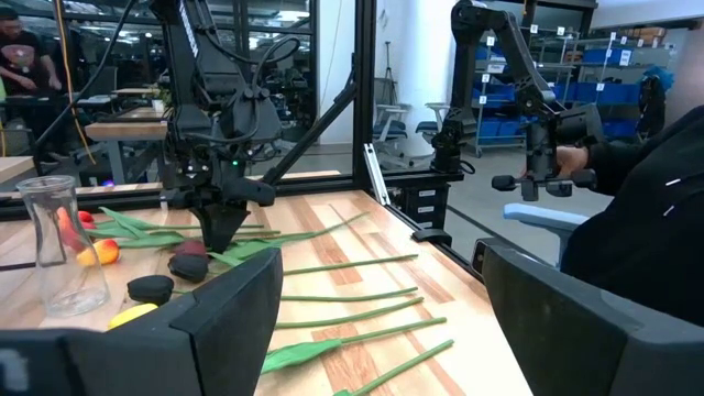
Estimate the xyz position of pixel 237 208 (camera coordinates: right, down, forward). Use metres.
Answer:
(-0.169, 0.008, 0.510)

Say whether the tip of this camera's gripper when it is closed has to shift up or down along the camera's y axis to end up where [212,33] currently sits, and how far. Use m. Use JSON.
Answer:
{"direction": "up", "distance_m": 0.247}

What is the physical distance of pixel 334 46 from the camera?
4.375 meters

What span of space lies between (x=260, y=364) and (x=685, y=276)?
51.8cm

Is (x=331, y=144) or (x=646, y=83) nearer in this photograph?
(x=331, y=144)

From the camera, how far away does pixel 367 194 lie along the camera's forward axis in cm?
85.8

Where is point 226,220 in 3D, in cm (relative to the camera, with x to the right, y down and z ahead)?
(-18.4, 2.5, 50.6)

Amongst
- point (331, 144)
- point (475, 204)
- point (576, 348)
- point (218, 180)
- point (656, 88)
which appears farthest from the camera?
point (656, 88)

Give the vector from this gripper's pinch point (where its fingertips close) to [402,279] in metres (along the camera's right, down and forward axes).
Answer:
(0.055, 0.088, 0.385)

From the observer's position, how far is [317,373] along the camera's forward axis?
1.098 feet

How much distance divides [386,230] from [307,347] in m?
0.333

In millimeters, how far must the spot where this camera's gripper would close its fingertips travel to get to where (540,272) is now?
43

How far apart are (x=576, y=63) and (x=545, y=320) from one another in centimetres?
548.8

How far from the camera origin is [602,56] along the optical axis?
4540 millimetres

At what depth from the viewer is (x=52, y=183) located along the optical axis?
36.4cm

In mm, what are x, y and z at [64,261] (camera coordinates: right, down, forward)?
(-316, 64, 383)

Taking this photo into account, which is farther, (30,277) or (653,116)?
(653,116)

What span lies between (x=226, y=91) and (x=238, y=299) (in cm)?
44.6

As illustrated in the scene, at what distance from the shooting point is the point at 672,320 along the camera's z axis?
0.062 m

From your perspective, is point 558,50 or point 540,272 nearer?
point 540,272

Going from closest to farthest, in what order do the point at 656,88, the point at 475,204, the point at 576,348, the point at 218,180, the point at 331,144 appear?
the point at 576,348, the point at 218,180, the point at 475,204, the point at 331,144, the point at 656,88

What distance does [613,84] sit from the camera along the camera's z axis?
4649mm

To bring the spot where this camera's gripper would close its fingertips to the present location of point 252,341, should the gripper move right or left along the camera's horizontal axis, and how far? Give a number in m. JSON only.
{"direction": "left", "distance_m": 0.034}

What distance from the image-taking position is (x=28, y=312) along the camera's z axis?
0.414 meters

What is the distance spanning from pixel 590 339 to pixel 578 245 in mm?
621

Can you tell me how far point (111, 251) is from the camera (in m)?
0.526

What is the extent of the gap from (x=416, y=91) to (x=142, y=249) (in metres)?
3.792
